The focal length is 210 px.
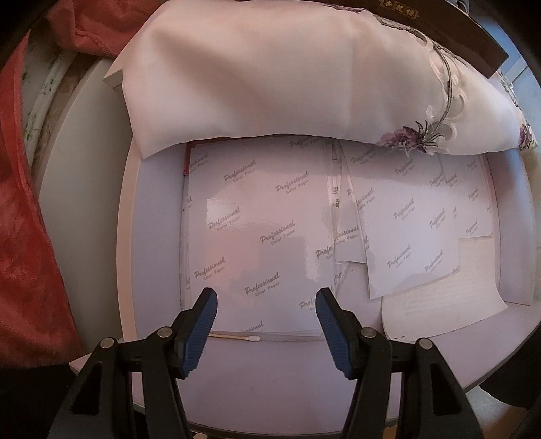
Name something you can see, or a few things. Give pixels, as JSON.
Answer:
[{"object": "cotton swab", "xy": [241, 338]}]

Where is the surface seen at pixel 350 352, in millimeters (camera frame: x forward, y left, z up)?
(65, -32, -46)

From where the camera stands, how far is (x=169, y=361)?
0.200ft

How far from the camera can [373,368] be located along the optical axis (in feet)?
0.17

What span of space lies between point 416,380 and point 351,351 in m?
0.03

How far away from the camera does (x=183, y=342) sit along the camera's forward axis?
69 millimetres

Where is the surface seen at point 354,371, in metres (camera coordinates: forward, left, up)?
(0.058, -0.032, -0.051)

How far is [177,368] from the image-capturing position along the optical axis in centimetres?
5.9

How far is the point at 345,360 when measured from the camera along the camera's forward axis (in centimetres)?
6.5

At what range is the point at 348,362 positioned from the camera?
6.2 cm

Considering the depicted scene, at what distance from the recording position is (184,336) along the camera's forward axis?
0.07 meters

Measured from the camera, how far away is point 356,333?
0.07 metres
